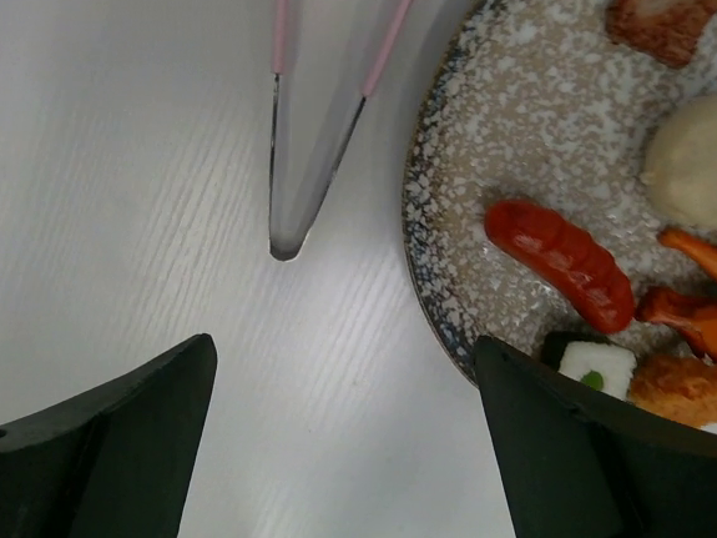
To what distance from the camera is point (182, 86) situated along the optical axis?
0.221 m

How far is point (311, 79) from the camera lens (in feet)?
0.734

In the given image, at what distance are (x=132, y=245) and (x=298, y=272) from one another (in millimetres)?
83

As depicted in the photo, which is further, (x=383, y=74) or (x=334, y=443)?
(x=334, y=443)

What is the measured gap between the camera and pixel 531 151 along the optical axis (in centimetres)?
23.4

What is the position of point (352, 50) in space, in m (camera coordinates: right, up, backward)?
(-0.003, 0.098, -0.221)

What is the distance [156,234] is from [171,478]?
0.152 meters

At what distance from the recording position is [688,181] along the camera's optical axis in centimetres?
21.2

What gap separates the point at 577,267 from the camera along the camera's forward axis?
224 millimetres

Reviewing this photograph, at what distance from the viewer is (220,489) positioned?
0.285 m

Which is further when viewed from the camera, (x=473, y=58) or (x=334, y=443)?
(x=334, y=443)

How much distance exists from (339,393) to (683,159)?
0.658ft

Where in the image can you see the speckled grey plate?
(445, 231)

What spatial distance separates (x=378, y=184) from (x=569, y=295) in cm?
10.7

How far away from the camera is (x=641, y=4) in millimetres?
210

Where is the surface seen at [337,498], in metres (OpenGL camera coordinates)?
(-0.013, -0.141, -0.292)

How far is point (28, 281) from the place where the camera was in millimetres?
241

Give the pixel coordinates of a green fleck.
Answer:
(594,382)
